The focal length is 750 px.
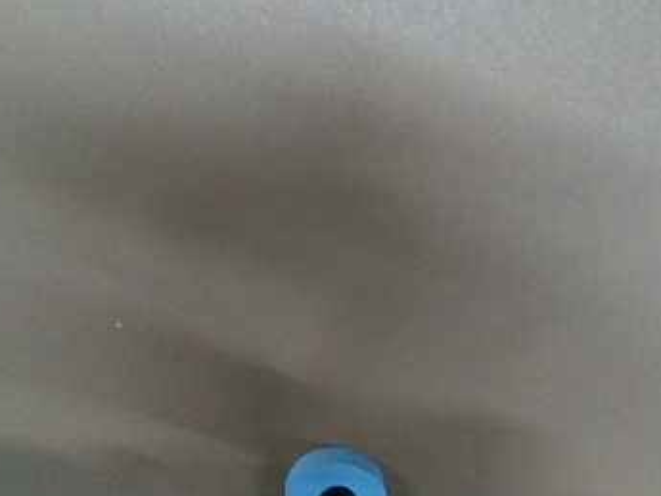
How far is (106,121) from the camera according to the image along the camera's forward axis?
6.25 inches

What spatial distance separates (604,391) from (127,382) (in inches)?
4.55

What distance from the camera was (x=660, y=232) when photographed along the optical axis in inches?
6.71

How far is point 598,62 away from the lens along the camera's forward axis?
0.521ft

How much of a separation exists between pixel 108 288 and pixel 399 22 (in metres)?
0.088

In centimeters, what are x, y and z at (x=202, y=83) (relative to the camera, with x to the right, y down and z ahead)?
(-2.7, -3.5, 15.7)

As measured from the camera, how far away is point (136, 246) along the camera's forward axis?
0.167 meters

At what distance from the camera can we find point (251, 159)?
6.39 inches

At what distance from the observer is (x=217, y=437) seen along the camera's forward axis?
0.182 m

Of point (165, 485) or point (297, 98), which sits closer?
point (297, 98)

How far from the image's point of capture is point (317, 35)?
15.5 cm

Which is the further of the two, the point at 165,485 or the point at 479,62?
the point at 165,485

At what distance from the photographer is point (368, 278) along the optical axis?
171 millimetres

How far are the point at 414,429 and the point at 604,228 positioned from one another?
0.216 ft

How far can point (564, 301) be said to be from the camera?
0.175 m

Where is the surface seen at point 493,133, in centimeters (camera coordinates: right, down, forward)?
(3.5, -2.5, 16.2)

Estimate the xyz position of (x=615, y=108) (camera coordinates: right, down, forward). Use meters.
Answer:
(0.062, -0.030, 0.162)

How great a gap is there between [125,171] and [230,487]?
8.3 centimetres

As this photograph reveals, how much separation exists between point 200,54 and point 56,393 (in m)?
0.088

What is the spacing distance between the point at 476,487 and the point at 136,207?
10.9 cm
